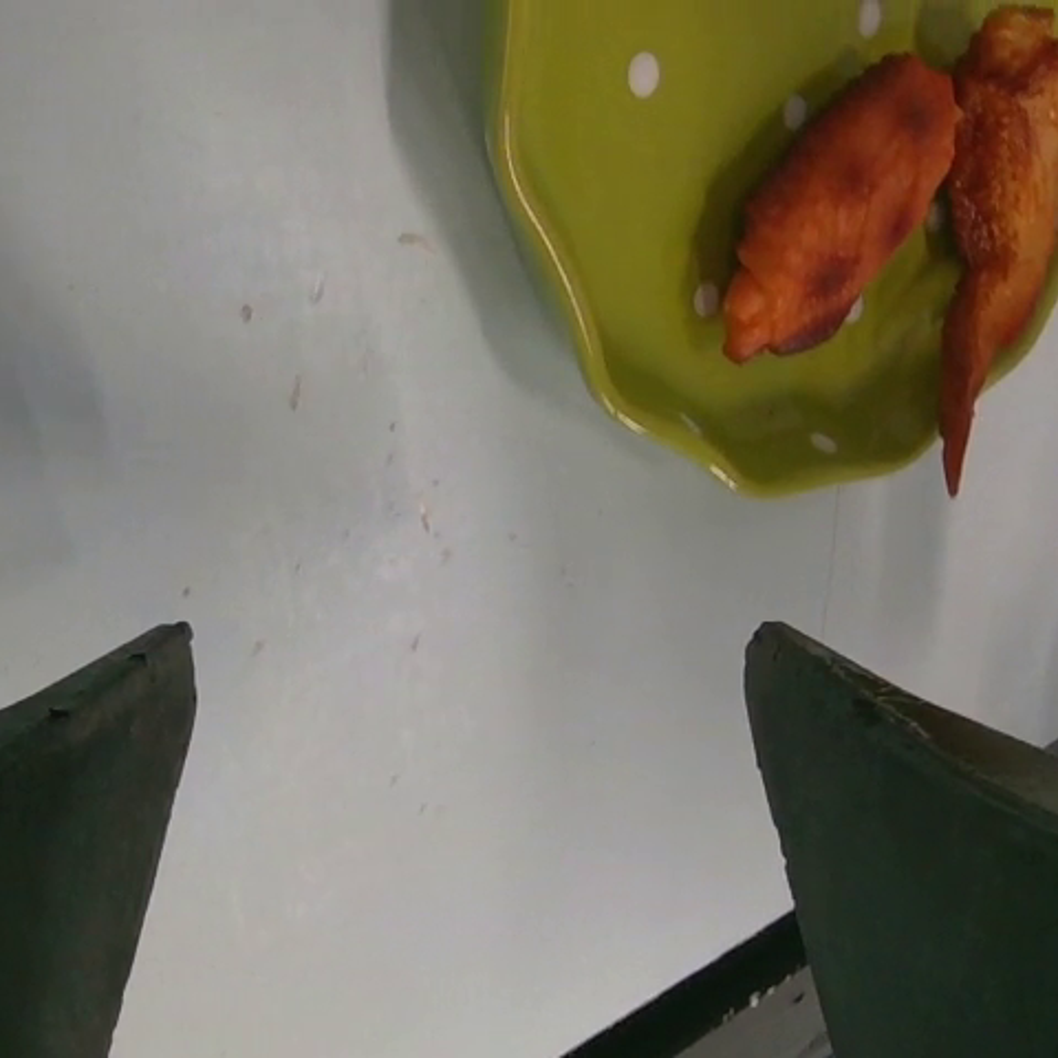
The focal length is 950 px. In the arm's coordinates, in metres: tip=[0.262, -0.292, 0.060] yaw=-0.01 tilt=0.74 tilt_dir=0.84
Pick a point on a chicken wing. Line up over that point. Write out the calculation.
Chicken wing: pixel (838, 208)
Going straight down, the gripper lands at: (338, 553)
Gap right in the image: about 0.101 m
Gap up in the image: about 0.065 m
Image right, in the arm's axes = (cos(yaw), sin(yaw)) = (cos(-0.01), sin(-0.01)) = (1.000, -0.010)
Image up, in the arm's axes = (-sin(yaw), cos(yaw)) = (0.010, 1.000)
Move = gap right * image right + gap up * image up = 0.101 * (1.000, -0.010) + 0.065 * (0.010, 1.000) = (0.102, 0.064) m
New position = tip + move = (0.262, -0.292) + (0.102, 0.064) = (0.364, -0.228) m
Distance to move = sqrt(0.102^2 + 0.064^2) = 0.120 m
Lined up already (within 0.02 m)? 0.120 >= 0.02, so no
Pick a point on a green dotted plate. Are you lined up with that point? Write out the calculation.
Green dotted plate: pixel (649, 100)
Going straight down, the gripper lands at: (338, 553)
Gap right in the image: about 0.065 m
Gap up in the image: about 0.086 m
Image right, in the arm's axes = (cos(yaw), sin(yaw)) = (cos(-0.01), sin(-0.01)) = (1.000, -0.010)
Image up, in the arm's axes = (-sin(yaw), cos(yaw)) = (0.010, 1.000)
Move = gap right * image right + gap up * image up = 0.065 * (1.000, -0.010) + 0.086 * (0.010, 1.000) = (0.066, 0.085) m
New position = tip + move = (0.262, -0.292) + (0.066, 0.085) = (0.328, -0.207) m
Distance to move = sqrt(0.066^2 + 0.085^2) = 0.108 m
Lined up (within 0.02 m)? 0.108 >= 0.02, so no
